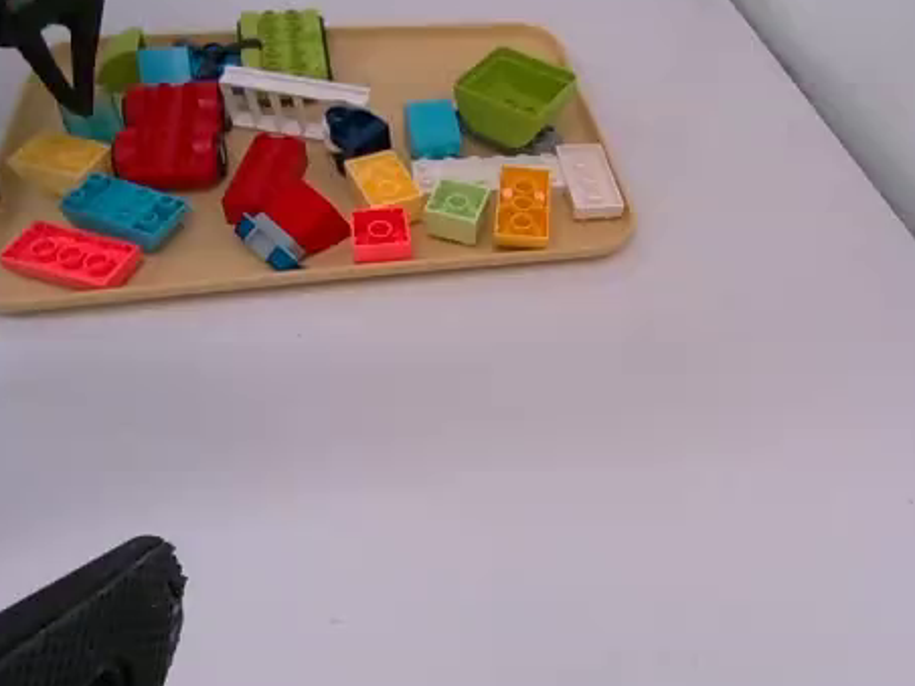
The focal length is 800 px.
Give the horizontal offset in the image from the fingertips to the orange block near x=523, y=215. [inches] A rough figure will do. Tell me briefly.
For the orange block near x=523, y=215: 1 in to the left.
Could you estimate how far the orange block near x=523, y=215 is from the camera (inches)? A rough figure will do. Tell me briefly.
About 19 in.
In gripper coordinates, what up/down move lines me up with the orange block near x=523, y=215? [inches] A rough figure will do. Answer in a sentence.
For the arm to point straight at the orange block near x=523, y=215, its up/down shift in the end effector's frame is 4 in down.
